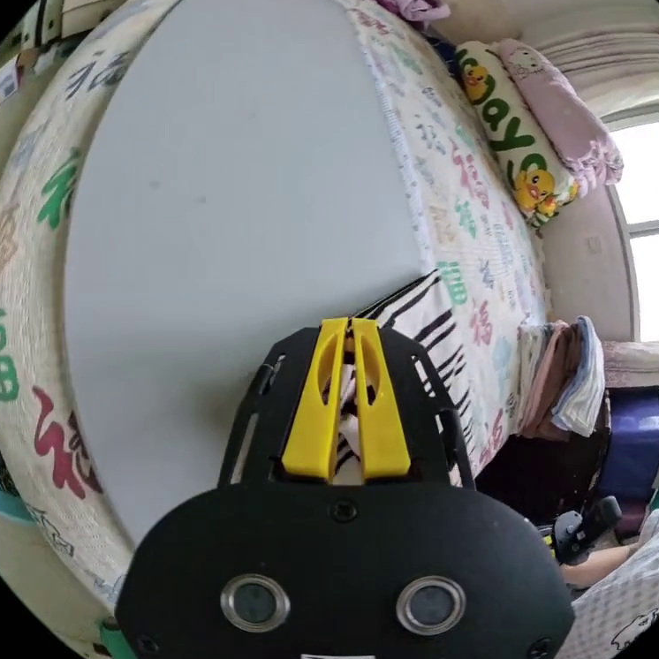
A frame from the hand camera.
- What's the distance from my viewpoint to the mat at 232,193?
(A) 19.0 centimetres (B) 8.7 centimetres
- (A) 19.0 centimetres
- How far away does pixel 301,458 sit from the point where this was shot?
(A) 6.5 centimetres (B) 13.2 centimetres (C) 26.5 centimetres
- (A) 6.5 centimetres
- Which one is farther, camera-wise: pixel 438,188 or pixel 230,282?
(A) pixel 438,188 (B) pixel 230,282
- (A) pixel 438,188
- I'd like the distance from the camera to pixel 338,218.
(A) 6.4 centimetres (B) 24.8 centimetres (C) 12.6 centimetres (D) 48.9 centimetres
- (B) 24.8 centimetres
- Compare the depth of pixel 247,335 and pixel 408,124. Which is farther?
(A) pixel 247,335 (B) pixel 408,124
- (B) pixel 408,124
